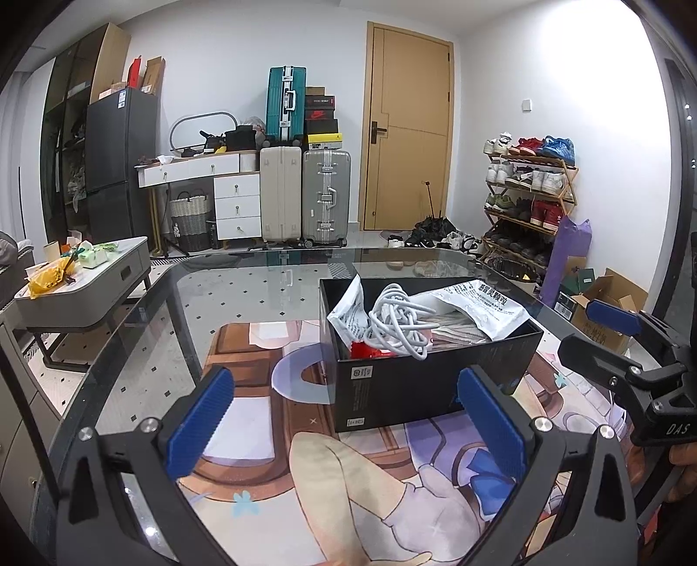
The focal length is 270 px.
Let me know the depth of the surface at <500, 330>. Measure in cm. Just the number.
18.1
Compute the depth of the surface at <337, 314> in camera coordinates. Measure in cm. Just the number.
18.7
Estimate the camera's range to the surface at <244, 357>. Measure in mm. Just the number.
252
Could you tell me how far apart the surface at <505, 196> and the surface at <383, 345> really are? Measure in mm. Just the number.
1933
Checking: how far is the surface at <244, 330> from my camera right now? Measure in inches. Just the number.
11.6
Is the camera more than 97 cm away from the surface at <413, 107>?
yes
